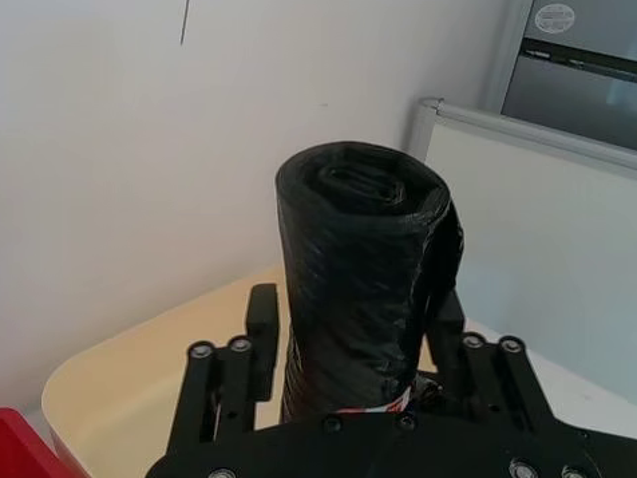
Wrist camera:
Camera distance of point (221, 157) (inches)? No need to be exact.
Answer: 21 inches, roughly.
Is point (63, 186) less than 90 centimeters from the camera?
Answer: Yes
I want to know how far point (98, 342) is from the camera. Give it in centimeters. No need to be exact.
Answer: About 51 centimeters from the camera.
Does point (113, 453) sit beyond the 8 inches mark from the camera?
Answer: Yes
